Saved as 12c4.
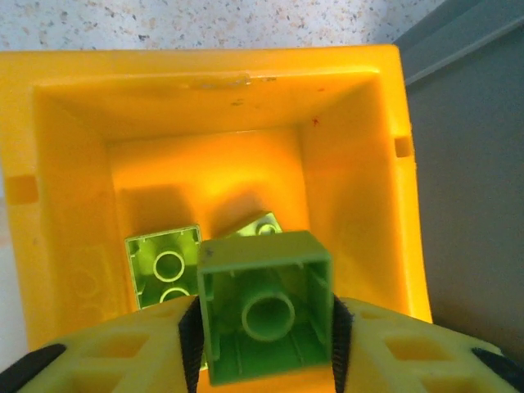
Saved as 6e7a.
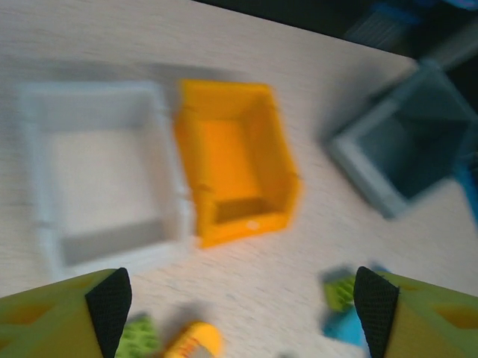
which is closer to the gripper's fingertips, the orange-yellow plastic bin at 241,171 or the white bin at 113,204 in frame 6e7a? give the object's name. the white bin
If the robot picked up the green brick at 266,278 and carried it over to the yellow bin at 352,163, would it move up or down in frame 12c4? up
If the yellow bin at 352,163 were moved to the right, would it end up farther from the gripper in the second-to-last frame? yep
